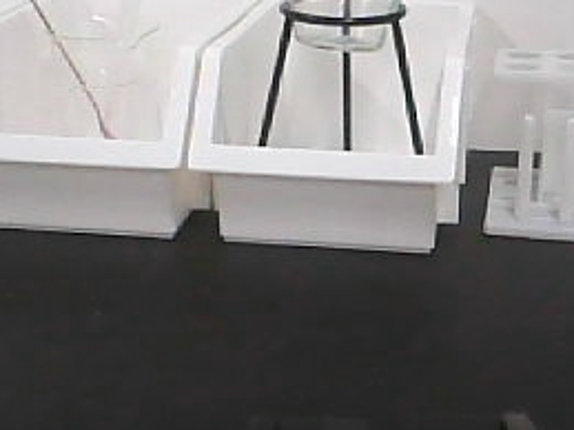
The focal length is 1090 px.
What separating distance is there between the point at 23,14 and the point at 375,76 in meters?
0.244

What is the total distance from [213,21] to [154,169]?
0.223 meters

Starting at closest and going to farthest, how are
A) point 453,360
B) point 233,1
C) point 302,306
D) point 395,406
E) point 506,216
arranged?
1. point 395,406
2. point 453,360
3. point 302,306
4. point 506,216
5. point 233,1

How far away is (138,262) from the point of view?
0.647 m

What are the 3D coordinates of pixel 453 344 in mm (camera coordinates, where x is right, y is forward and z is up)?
(84, 547, -66)

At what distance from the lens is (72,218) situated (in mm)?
685

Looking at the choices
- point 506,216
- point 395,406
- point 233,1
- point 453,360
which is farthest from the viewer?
point 233,1

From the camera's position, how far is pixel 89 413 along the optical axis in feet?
1.636

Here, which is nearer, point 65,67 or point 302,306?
point 302,306

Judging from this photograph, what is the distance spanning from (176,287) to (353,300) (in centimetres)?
9.9

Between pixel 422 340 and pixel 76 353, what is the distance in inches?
6.73

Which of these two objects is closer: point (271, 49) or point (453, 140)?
point (453, 140)

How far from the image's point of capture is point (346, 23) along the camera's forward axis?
0.672 meters

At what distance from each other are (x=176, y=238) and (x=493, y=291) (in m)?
0.200

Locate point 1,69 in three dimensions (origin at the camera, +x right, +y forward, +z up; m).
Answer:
(-0.183, 0.728, 0.094)

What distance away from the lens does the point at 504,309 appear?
0.584 m

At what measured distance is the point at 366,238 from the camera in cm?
65.3

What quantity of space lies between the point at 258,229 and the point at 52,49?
0.717ft

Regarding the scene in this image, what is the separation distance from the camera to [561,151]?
683 mm

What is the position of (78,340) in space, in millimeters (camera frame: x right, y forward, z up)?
(-104, 562, -63)

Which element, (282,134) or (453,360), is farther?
(282,134)

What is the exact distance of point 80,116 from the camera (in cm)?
79.4

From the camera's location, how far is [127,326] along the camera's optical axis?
0.575 m
